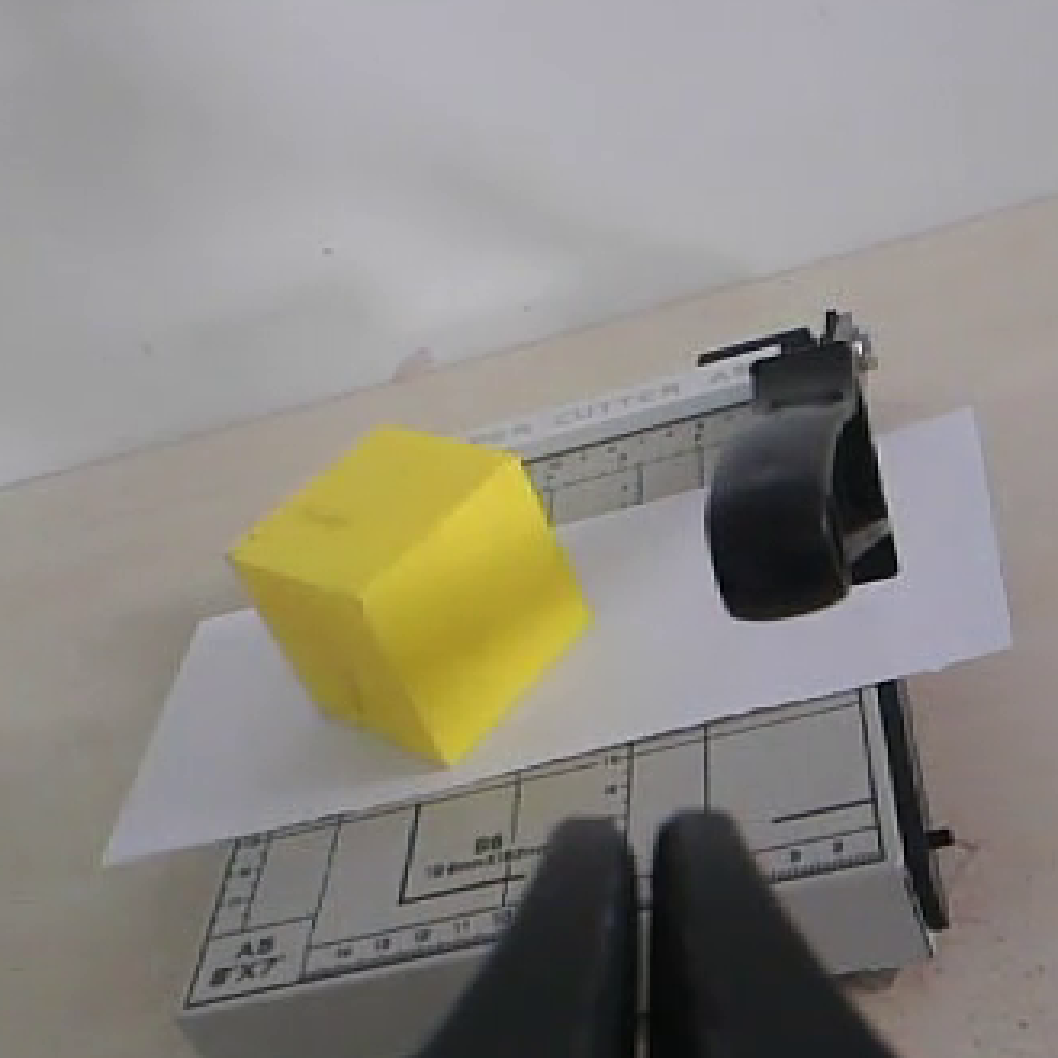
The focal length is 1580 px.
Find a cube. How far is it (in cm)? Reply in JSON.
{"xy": [413, 586], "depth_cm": 39.4}
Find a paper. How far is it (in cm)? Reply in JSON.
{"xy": [242, 757], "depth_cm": 44.7}
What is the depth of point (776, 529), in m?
0.217
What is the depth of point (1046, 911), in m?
0.365
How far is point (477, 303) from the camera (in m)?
0.673
